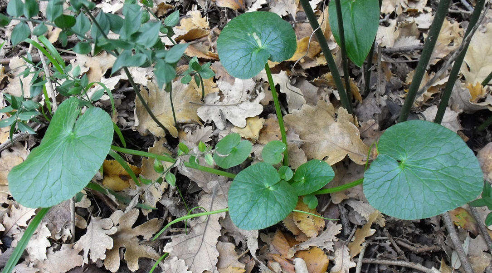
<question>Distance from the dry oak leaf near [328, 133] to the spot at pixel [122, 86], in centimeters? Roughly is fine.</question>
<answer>About 23 cm.</answer>
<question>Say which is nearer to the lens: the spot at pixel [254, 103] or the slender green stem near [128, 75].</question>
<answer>The slender green stem near [128, 75] is the nearer one.</answer>
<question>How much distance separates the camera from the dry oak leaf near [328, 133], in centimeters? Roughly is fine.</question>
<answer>The depth is 41 cm.</answer>
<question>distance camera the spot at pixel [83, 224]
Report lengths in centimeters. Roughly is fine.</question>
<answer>40 cm, roughly.</answer>
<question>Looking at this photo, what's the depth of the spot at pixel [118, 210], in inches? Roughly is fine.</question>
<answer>About 16 in from the camera.</answer>
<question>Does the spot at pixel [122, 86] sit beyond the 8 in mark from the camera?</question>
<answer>yes</answer>
